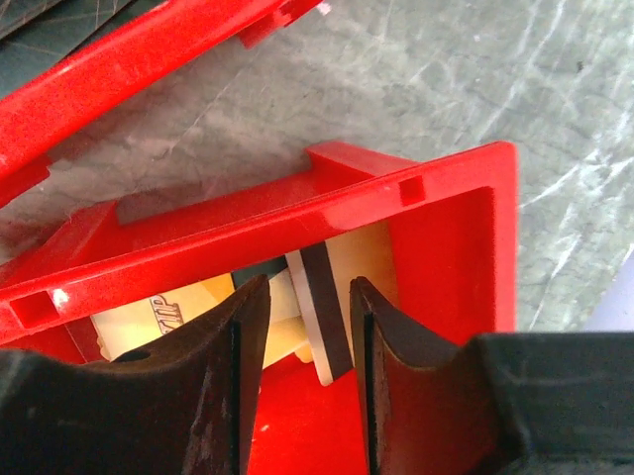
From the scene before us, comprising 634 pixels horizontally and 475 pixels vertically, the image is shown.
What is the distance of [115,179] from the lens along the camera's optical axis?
0.483 ft

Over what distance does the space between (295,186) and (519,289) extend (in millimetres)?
169

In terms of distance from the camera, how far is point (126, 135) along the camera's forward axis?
144 millimetres

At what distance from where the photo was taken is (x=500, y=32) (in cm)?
18.3

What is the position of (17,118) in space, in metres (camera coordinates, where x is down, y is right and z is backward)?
(-0.021, -0.055, -0.069)

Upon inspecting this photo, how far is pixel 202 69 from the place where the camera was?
14.6 centimetres

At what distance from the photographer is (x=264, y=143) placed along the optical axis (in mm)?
162

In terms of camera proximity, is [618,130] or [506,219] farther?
[618,130]

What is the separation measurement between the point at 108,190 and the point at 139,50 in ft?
0.30

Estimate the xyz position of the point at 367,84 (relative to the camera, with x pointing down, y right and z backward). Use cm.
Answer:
(-6.5, 1.8, -16.9)

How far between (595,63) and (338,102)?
0.15 meters

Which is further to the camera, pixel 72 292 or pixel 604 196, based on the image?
pixel 604 196

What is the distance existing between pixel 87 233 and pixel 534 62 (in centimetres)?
21.1

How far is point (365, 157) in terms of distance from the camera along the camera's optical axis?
13.3cm

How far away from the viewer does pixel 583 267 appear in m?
0.26

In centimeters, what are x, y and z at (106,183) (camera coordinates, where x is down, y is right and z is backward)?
(-1.9, -8.3, -14.6)

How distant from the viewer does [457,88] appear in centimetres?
18.4

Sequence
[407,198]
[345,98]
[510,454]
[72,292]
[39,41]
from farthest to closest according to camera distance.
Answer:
[345,98] > [39,41] > [407,198] > [72,292] > [510,454]

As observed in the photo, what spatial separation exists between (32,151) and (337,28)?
125 mm

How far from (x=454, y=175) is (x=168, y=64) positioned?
73 millimetres

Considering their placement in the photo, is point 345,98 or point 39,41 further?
point 345,98

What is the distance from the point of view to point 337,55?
6.32 inches

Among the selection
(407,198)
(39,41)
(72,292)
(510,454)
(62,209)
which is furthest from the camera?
(62,209)
